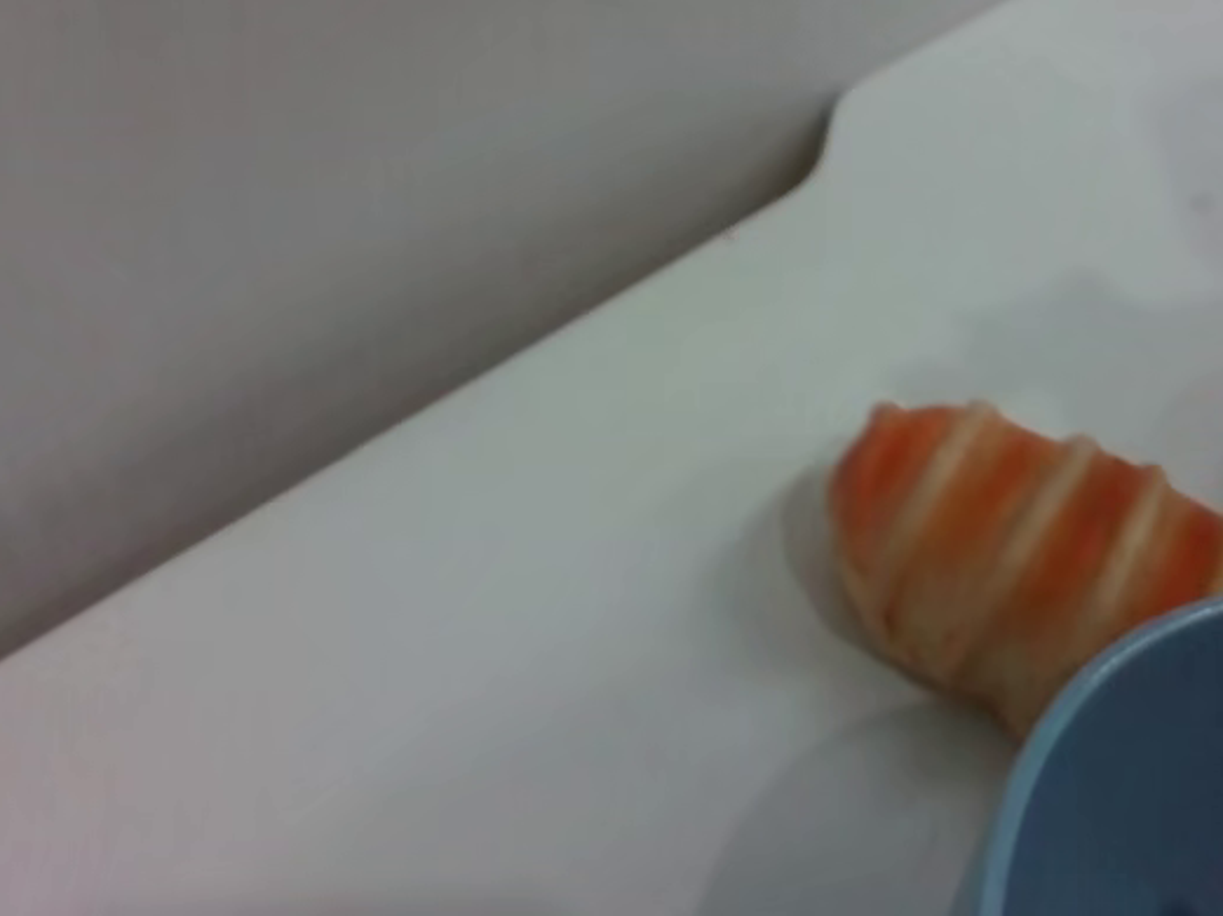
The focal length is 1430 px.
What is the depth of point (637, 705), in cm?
28.2
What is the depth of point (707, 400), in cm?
34.1
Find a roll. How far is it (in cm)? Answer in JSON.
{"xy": [1024, 541], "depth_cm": 27.5}
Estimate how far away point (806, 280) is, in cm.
37.3
